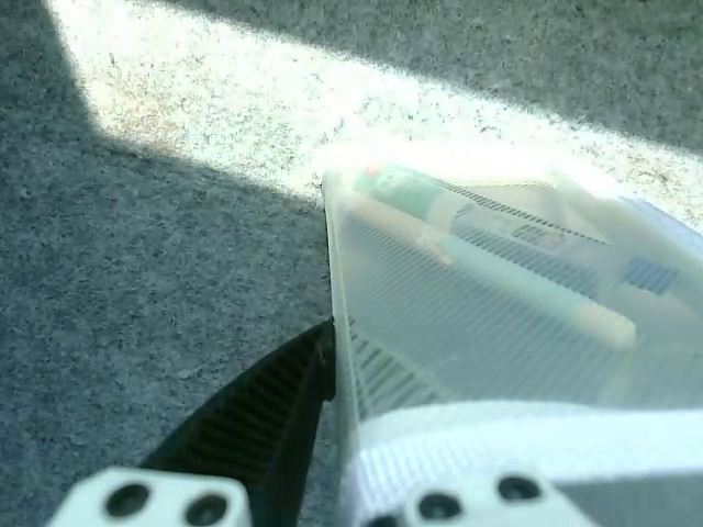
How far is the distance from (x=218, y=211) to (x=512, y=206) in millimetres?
149

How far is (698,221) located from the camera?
0.275 meters

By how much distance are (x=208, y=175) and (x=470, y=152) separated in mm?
138

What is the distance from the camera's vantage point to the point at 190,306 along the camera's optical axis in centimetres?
25.9

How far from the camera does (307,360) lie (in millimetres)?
124

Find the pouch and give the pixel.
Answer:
(493, 317)

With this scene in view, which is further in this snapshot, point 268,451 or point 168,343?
point 168,343

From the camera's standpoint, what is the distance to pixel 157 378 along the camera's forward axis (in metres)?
0.260

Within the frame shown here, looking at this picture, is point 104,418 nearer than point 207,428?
No

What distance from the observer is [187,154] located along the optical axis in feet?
0.841

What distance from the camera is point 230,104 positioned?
0.842 feet

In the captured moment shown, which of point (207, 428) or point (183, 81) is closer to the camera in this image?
point (207, 428)

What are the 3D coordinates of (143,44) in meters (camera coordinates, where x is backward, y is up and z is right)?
(-0.252, 0.110, -0.105)

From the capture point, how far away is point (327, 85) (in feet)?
0.850

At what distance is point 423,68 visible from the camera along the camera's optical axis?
262 mm

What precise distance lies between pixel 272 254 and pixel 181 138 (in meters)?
0.075

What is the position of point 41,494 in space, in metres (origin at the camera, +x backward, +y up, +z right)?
(-0.258, -0.122, -0.161)

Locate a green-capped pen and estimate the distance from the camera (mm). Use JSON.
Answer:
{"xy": [412, 195], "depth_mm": 245}

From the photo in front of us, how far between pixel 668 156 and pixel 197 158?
254 millimetres
